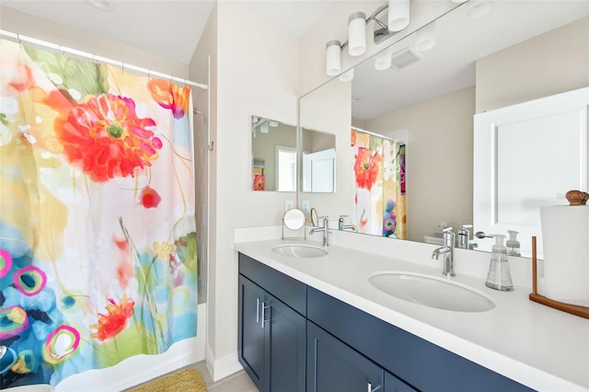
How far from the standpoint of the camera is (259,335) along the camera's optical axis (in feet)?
4.26

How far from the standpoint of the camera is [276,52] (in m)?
1.80

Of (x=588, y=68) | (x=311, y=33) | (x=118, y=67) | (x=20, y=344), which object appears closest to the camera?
(x=588, y=68)

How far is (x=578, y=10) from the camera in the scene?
745 millimetres

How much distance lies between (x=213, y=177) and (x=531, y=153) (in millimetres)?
1625

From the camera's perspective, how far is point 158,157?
1.46 m

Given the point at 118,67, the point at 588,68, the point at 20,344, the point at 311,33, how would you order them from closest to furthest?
the point at 588,68 < the point at 20,344 < the point at 118,67 < the point at 311,33

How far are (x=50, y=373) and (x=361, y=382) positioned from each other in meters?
1.57

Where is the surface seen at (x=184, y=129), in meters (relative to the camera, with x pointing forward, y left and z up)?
(1.54, 0.75, 0.46)

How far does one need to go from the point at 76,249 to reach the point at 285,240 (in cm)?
122

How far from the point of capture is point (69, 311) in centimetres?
121

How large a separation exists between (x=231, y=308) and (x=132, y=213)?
35.2 inches

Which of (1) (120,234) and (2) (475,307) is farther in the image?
(1) (120,234)

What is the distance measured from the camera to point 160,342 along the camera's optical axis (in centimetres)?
145

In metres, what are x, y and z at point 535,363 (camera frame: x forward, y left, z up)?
(0.43, -0.46, -0.32)

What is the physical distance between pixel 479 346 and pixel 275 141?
161 centimetres

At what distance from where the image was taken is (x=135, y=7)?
1670 millimetres

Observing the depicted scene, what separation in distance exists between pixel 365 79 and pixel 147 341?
2145 mm

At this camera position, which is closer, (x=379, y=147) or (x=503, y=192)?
(x=503, y=192)

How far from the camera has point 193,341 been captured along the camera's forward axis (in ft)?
5.30

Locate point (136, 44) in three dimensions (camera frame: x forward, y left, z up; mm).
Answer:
(2102, 1471, 1411)

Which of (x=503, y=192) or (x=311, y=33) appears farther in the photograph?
(x=311, y=33)

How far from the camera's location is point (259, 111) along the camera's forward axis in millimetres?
1697
